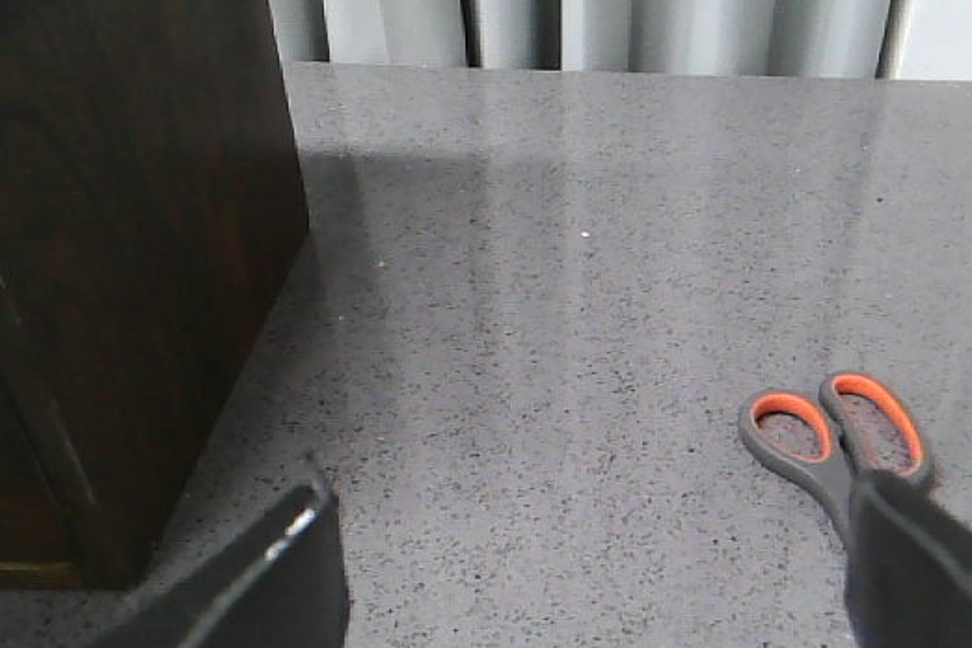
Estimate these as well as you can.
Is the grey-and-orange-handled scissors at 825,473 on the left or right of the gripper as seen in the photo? right
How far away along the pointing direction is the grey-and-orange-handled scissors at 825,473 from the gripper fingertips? 8.9 in
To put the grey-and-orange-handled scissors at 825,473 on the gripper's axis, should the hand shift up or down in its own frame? down
